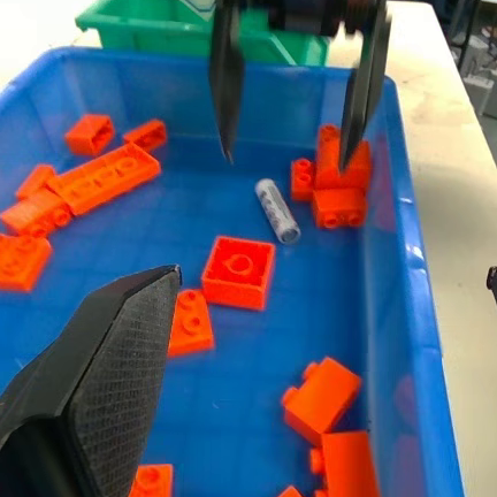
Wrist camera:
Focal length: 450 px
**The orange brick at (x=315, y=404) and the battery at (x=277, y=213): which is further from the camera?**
The battery is the farther one.

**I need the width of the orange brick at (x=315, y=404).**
Looks like 2 cm.

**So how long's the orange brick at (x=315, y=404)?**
Maybe 3 cm.

